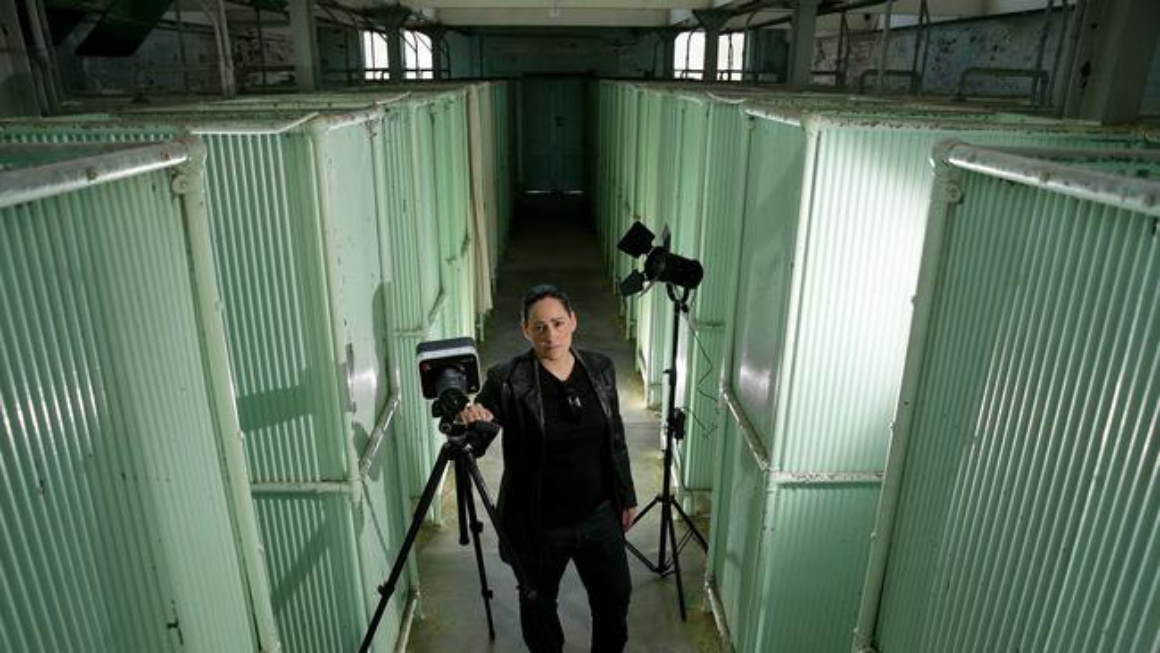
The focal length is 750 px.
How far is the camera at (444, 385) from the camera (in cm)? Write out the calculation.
Edges: (448, 338), (448, 422)
Actual size ≈ 30.0 cm
Size in the image = 422 - 338 = 84 px
Depth = focal length × actual size / size in the image = 750 × 30.0 / 84 = 267.9 cm
